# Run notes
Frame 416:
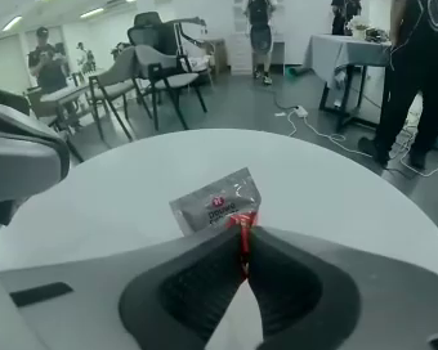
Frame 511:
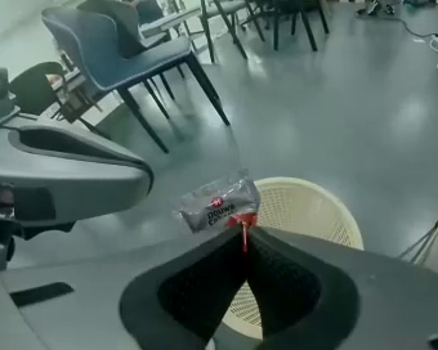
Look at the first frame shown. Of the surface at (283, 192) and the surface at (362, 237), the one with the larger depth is the surface at (283, 192).
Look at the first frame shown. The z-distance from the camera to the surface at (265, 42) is 2.42 metres.
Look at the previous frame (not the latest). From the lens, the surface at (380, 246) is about 0.14 metres away.
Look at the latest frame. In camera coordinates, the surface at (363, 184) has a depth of 0.57 metres.
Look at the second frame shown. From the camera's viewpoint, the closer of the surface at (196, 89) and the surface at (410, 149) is the surface at (410, 149).
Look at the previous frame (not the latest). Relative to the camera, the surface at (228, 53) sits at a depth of 3.56 metres.
